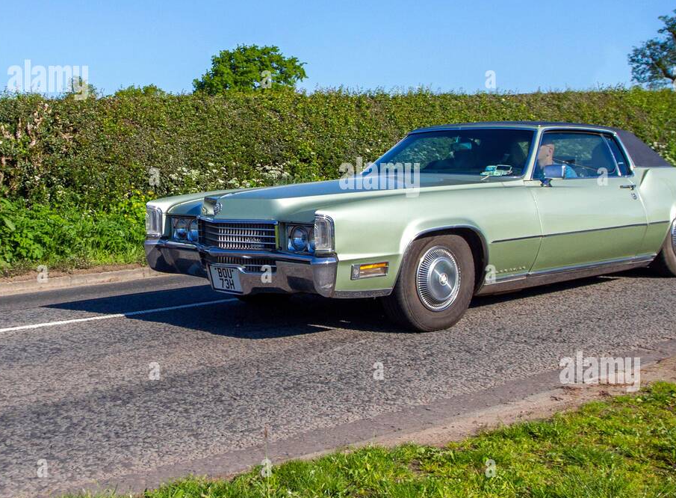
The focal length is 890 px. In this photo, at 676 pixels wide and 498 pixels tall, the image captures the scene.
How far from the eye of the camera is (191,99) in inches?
583

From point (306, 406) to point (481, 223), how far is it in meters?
2.38

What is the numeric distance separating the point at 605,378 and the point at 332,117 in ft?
38.0

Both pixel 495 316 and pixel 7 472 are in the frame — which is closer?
pixel 7 472

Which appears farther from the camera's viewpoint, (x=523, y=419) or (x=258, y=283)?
(x=258, y=283)

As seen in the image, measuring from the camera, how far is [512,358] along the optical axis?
6.01m

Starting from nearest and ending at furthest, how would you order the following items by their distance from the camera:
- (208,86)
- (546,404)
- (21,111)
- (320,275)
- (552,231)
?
(546,404) → (320,275) → (552,231) → (21,111) → (208,86)

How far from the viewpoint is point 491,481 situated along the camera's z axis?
3636mm

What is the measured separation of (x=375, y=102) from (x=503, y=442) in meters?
13.6

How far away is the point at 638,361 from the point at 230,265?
292 cm

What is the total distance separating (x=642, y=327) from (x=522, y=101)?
13655mm

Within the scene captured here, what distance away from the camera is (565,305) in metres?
7.75

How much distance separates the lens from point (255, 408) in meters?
5.04

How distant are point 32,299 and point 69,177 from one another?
394 cm

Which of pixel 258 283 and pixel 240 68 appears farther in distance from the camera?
pixel 240 68

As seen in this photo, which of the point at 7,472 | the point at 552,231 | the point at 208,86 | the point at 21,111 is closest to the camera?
the point at 7,472

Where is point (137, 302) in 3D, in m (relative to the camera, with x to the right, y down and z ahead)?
(-1.98, 0.53, 9.00)

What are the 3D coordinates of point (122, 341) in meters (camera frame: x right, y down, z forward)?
(-1.65, 0.70, 6.97)

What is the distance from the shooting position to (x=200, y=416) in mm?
4921

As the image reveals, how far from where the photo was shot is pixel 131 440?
180 inches

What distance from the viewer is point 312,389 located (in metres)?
5.39

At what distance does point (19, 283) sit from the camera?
11228mm

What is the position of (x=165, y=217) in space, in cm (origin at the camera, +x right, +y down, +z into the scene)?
(-146, -26, 765)
